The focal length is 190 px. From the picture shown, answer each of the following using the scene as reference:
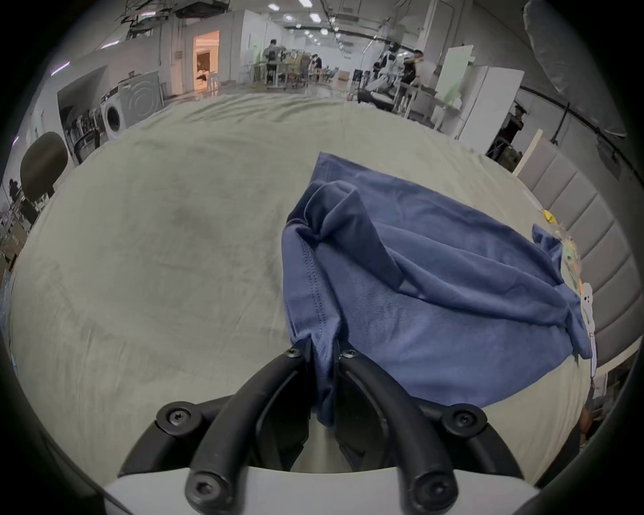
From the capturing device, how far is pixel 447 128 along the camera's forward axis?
6.645ft
